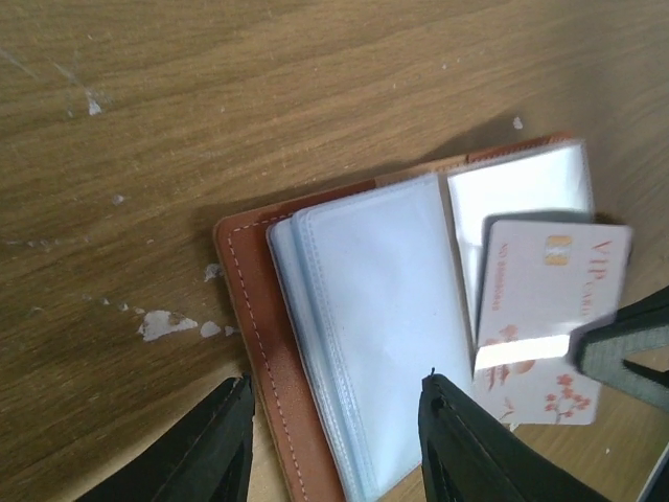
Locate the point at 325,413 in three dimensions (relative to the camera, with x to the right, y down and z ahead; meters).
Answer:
(-0.002, 0.046, 0.119)

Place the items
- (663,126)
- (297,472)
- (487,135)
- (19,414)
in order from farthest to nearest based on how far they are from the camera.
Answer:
(663,126) → (487,135) → (297,472) → (19,414)

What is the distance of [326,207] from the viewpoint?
0.115 m

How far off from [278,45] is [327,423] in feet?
0.367

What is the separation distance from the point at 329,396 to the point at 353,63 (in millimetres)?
106

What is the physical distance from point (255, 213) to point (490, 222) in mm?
91

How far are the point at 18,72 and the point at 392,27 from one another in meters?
0.113

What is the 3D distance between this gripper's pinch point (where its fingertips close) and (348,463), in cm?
4.0

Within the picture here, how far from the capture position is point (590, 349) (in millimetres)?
159

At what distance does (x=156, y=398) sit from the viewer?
104 mm

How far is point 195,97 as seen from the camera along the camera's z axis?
107 mm

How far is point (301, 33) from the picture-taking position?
12.4cm

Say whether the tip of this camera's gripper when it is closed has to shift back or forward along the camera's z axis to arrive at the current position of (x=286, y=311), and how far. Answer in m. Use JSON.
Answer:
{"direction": "forward", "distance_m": 0.019}

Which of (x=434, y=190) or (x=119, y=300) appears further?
(x=434, y=190)

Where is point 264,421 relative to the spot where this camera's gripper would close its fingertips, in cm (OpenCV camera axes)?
(-2.1, 1.5, 2.5)

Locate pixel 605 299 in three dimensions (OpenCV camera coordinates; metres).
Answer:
(0.108, 0.017, 0.161)

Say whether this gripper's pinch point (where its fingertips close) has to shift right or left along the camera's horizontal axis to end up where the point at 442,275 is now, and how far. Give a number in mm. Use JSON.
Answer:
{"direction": "right", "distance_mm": 38}

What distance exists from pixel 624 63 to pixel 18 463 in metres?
0.338

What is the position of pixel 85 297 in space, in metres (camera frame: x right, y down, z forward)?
(-0.058, 0.010, 0.094)

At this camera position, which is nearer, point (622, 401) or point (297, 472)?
point (297, 472)

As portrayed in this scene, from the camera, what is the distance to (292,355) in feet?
0.382

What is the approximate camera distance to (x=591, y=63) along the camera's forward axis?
226 millimetres

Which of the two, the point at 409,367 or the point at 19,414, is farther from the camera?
the point at 409,367

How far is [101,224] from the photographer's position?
96 mm

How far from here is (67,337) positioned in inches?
3.65

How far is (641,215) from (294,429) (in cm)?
27.5

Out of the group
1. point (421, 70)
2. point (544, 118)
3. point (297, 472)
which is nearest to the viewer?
point (297, 472)
